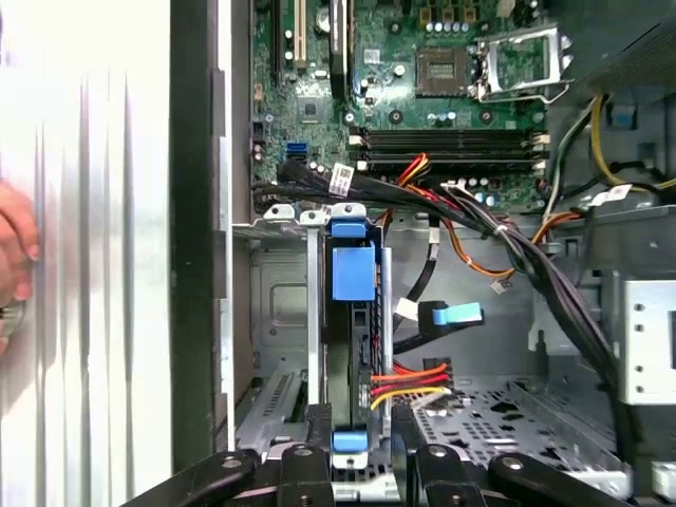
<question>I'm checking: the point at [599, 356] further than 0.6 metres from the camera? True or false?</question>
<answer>False.</answer>
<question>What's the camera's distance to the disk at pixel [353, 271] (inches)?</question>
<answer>8.1 inches.</answer>
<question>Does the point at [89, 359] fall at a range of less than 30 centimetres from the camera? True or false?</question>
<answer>False.</answer>
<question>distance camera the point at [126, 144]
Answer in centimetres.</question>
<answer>36.5 centimetres.</answer>
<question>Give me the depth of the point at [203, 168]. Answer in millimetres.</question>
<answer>191 millimetres.</answer>
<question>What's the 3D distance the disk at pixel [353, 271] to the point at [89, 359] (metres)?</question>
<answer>0.289 metres.</answer>
